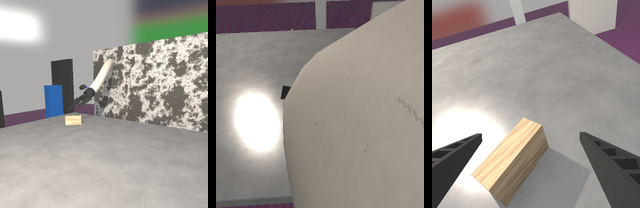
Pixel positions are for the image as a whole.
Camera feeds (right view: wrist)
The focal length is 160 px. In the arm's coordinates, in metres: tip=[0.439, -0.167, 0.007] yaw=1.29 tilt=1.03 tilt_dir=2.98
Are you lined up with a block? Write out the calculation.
Block: pixel (512, 161)
Where the gripper would land, going straight down: (547, 176)
Offset right in the picture ≈ -0.028 m
Offset up in the picture ≈ -0.003 m
Picture right, in the arm's axes = (cos(yaw), sin(yaw)) = (cos(1.29), sin(1.29)) = (0.277, 0.961)
Picture up, in the arm's axes = (-sin(yaw), cos(yaw)) = (-0.961, 0.277)
Move = offset right * picture right + offset up * picture up = -0.028 * (0.277, 0.961) + (-0.003) * (-0.961, 0.277) = (-0.005, -0.028) m
Target = tip + move = (0.439, -0.167) + (-0.005, -0.028) = (0.434, -0.195) m
Distance to move = sqrt((-0.005)^2 + (-0.028)^2) = 0.028 m
Lined up (within 0.02 m)? 0.028 >= 0.02, so no
